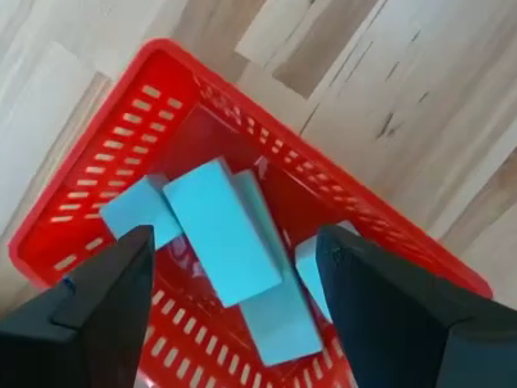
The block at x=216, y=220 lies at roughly 7.1 in from the camera.
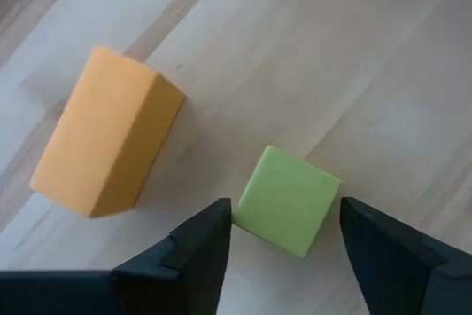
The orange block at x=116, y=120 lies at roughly 4.2 in from the camera.
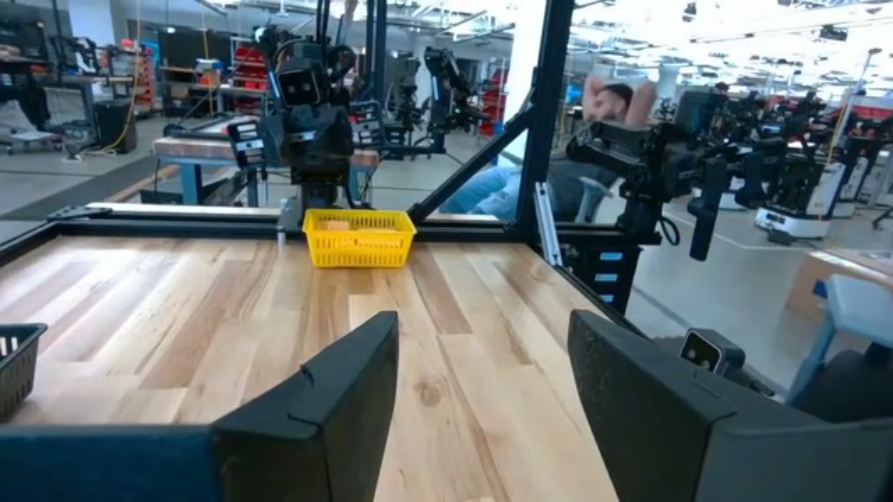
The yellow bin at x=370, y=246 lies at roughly 24.7 in from the camera.
